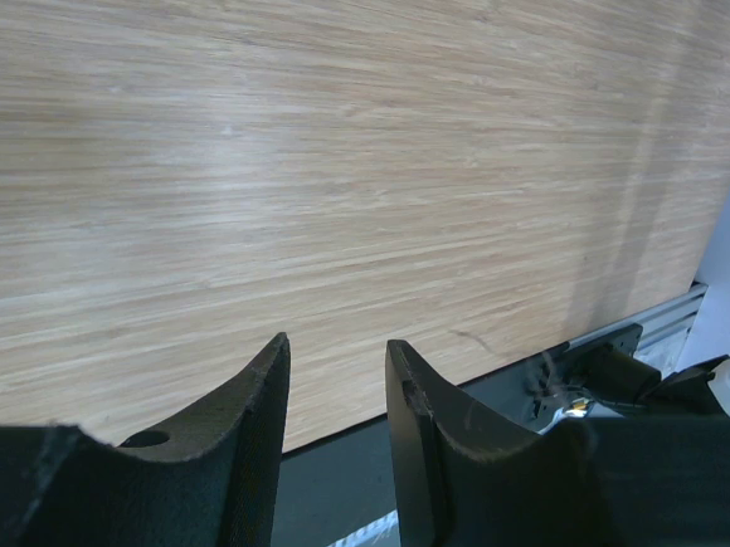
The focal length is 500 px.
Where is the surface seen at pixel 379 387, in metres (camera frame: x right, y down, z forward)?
(0.010, 0.083, 0.357)

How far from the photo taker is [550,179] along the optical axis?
1.288ft

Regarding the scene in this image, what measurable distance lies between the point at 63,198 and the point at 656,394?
525mm

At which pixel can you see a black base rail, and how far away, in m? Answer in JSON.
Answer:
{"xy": [351, 483], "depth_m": 0.375}

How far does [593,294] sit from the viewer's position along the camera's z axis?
51.8 centimetres

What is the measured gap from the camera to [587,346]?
537mm

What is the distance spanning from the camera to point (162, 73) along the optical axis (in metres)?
0.198

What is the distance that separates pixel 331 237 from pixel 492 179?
136mm

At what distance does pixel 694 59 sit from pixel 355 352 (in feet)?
1.379

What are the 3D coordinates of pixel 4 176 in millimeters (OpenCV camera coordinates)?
(-133, -36, 177)

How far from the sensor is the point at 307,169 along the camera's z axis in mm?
255

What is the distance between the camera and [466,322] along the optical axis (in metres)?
0.395

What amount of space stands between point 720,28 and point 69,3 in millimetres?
546

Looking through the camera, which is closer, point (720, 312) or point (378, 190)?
point (378, 190)

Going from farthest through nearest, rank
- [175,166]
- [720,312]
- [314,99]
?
[720,312]
[314,99]
[175,166]

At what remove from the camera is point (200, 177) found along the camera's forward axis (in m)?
0.222

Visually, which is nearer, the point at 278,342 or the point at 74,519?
the point at 74,519

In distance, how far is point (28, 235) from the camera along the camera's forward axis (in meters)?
0.188
